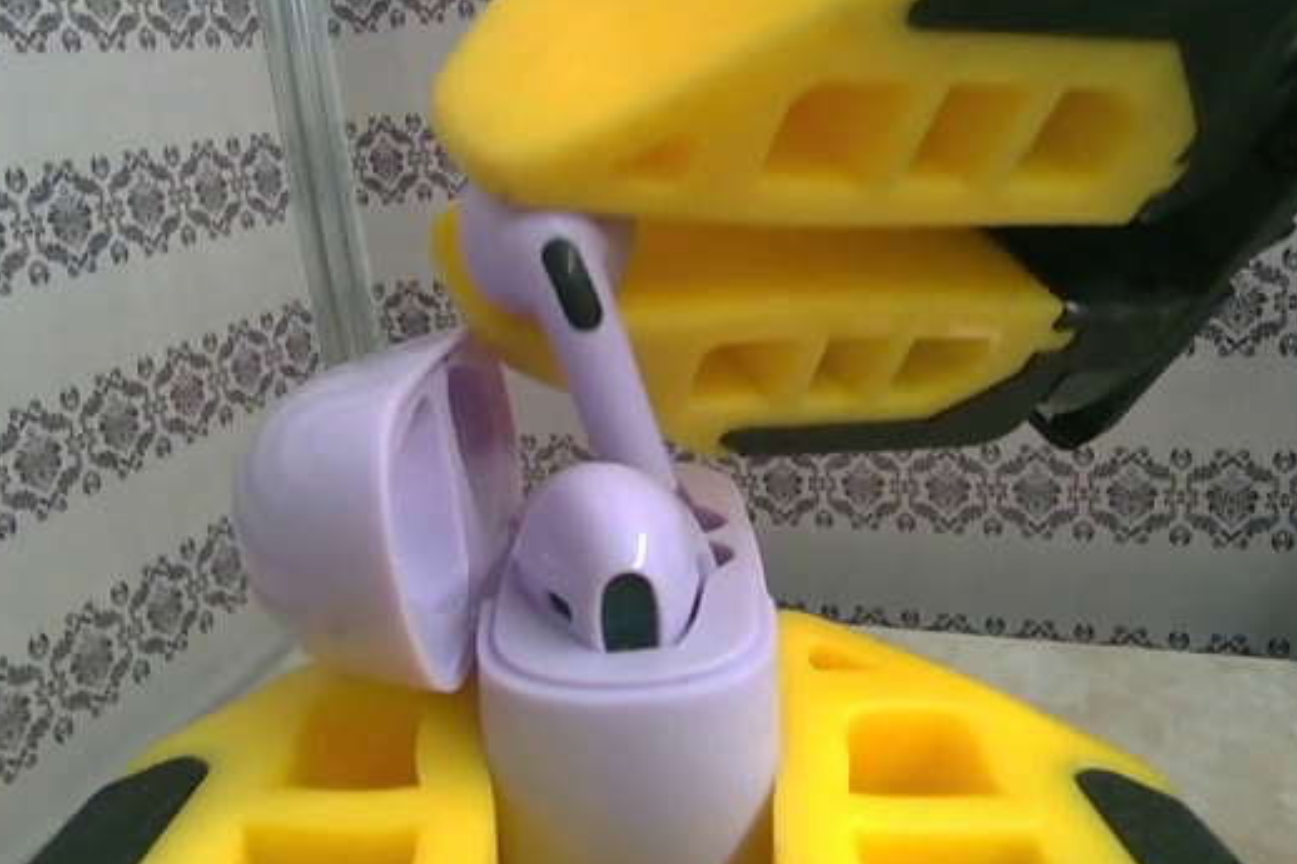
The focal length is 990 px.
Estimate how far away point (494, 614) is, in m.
0.066
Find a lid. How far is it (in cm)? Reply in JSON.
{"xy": [379, 487], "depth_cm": 6.1}
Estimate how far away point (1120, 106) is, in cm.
8.3
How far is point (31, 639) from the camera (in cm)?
57.0
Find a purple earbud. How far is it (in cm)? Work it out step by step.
Position in the image: (612, 557)
Opposite edges: (530, 503), (692, 611)
Size in pixels = sqrt((692 - 530)**2 + (611 - 503)**2) = 195 px
Physical size ~ 1.3 cm
Distance from the camera = focal length * physical size / size in pixels = 990 * 1.3 / 195 = 6.6 cm
